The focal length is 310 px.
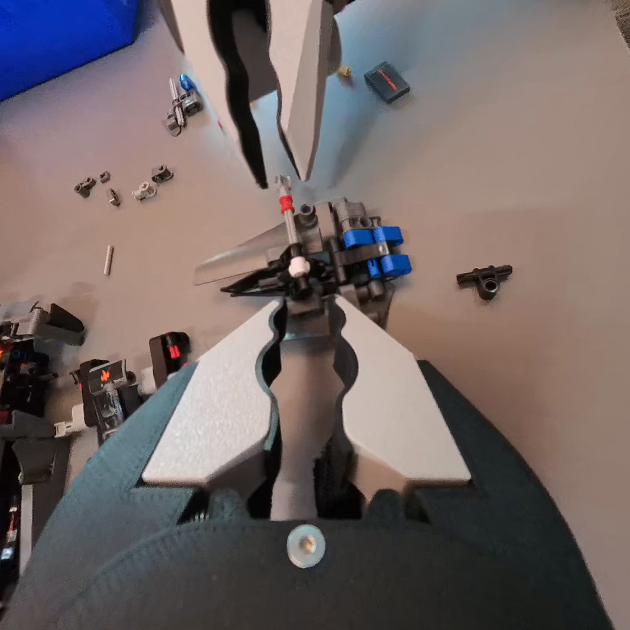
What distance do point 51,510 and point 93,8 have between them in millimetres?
404

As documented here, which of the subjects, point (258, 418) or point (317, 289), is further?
point (317, 289)

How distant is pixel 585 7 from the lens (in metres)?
0.19

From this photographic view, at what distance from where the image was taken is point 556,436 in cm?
12.6

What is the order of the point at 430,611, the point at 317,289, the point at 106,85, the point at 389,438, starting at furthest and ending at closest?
1. the point at 106,85
2. the point at 317,289
3. the point at 389,438
4. the point at 430,611

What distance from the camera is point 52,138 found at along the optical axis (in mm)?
302

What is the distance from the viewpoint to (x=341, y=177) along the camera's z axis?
199 millimetres

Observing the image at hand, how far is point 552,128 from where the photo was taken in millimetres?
174

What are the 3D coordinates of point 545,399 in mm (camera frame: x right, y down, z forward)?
(98, 37, 131)

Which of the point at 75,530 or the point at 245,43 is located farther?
the point at 245,43

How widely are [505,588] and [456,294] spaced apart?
0.13 meters

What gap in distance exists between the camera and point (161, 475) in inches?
2.40

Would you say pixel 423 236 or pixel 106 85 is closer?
pixel 423 236

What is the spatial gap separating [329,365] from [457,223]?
0.10 meters

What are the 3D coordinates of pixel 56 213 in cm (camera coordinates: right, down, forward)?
(-21.9, -8.4, 26.2)

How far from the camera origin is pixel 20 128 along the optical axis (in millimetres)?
324

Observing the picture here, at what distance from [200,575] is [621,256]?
0.642 feet

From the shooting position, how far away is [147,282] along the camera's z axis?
0.691 ft

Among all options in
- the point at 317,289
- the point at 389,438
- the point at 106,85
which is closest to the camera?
the point at 389,438

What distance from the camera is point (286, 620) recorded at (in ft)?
0.13

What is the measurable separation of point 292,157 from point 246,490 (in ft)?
0.48

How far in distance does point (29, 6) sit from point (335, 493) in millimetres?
458

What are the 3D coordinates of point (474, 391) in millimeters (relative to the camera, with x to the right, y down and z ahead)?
(72, 35, 139)
